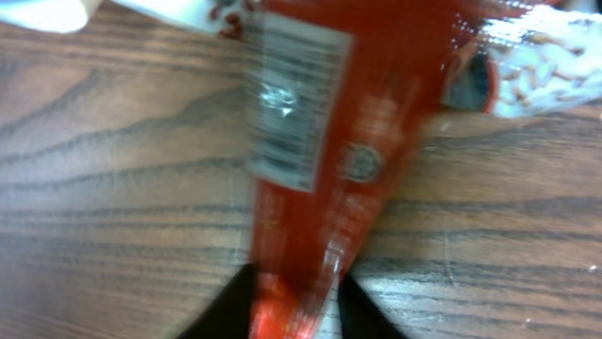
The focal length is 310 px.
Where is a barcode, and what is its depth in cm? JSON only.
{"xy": [297, 52], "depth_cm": 7.3}
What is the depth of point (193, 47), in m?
0.084
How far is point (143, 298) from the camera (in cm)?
13.0
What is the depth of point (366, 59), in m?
0.071
